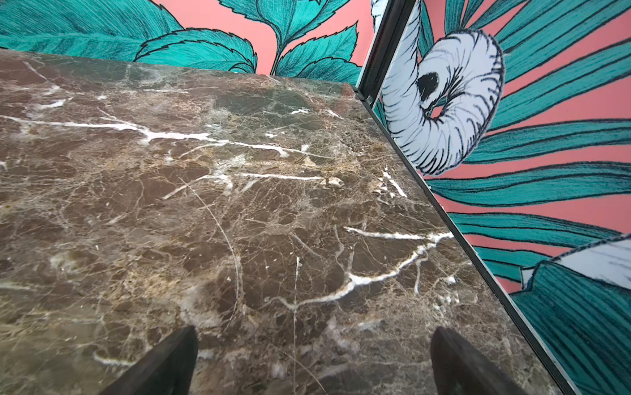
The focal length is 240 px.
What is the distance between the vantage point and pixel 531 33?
24.6cm

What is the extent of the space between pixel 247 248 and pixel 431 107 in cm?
32.8

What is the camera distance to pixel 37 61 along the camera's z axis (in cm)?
27.4

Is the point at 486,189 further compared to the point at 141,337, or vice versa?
the point at 486,189

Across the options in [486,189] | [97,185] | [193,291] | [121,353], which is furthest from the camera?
[486,189]

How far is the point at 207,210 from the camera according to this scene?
0.201 m

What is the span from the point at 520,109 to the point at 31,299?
42.1cm

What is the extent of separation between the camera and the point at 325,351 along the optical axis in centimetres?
15.5

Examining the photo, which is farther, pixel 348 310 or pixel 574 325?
pixel 574 325

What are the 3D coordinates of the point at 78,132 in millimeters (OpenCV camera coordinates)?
(-219, -56, 222)

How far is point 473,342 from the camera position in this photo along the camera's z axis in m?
0.182

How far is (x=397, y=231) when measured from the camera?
9.27 inches

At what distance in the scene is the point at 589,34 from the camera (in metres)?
0.209

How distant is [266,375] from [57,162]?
229 mm

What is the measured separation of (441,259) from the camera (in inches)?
8.90

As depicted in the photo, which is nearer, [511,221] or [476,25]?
[511,221]

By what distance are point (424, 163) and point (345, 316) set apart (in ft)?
0.942

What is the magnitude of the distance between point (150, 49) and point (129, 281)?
1.101 feet

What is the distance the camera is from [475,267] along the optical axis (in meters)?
0.230

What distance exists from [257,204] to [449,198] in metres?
0.271

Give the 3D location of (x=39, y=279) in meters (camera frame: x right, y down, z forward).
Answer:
(-0.168, 0.046, 0.144)

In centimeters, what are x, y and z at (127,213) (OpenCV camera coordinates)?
(-14.5, 1.2, 18.3)

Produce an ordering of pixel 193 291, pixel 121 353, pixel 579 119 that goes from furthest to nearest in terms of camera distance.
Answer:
pixel 579 119
pixel 193 291
pixel 121 353
